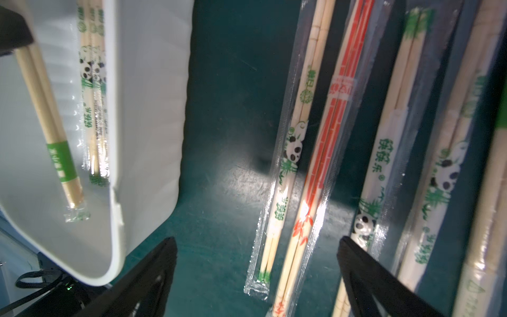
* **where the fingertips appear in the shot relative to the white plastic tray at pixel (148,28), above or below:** below
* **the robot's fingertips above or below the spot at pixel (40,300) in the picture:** above
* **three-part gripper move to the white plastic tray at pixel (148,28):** left 0.054 m, up 0.100 m, forward 0.043 m
